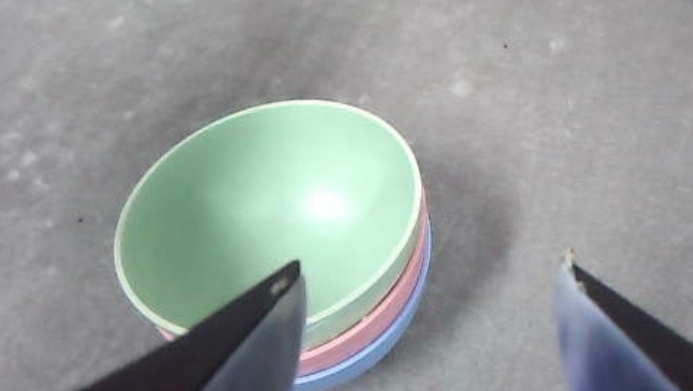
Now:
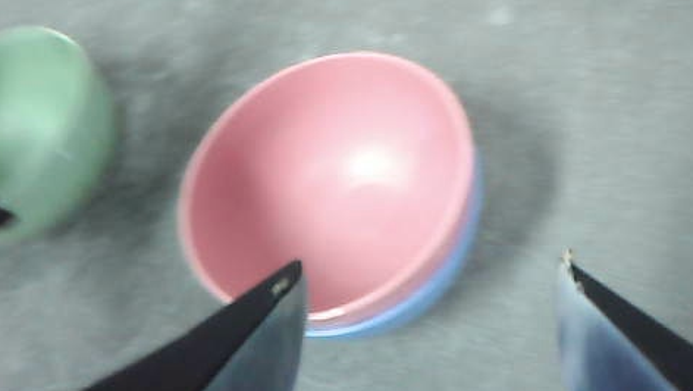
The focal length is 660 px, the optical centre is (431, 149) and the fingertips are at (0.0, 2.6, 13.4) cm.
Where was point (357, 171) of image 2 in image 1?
[309, 209]
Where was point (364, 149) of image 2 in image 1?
[318, 188]
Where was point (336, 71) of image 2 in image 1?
[298, 114]
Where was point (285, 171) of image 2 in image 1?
[237, 204]
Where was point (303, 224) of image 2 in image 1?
[249, 258]
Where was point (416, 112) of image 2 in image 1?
[372, 157]
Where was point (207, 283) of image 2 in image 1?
[151, 317]
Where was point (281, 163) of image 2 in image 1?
[233, 197]
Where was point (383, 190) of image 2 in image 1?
[334, 228]
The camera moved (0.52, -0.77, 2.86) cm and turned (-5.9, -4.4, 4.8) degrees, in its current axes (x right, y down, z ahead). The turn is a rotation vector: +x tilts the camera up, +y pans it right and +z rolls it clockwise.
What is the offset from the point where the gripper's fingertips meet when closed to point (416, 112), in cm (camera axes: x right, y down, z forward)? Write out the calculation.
Same point in image 1: (372, 157)
Lens distortion: small, but there's too little parallax to triangulate reliably
Depth: about 37.0 cm
Right of the camera = (x - centre x) * depth / focal length = (416 - 431) * 37.0 / 660 = -0.8 cm
Down from the camera = (y - centre y) * depth / focal length = (112 - 149) * 37.0 / 660 = -2.1 cm
From the fingertips = (right, down, depth) - fingertips = (-0.8, -2.1, 37.0) - (0.0, 2.6, 13.4) = (-0.8, -4.7, 23.6) cm
Between the fingers? no
